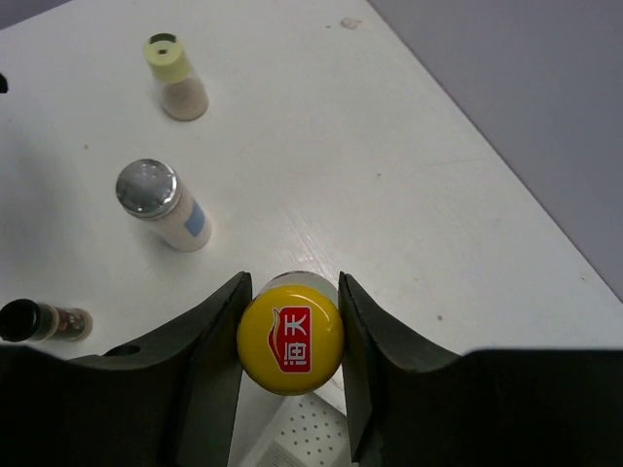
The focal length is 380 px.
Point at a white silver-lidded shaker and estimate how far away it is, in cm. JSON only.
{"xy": [152, 194], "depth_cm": 35.4}
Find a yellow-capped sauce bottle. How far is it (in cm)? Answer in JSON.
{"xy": [290, 330], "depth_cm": 11.2}
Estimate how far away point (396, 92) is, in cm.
57.1
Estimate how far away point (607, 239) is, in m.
0.468
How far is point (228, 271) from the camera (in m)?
0.487
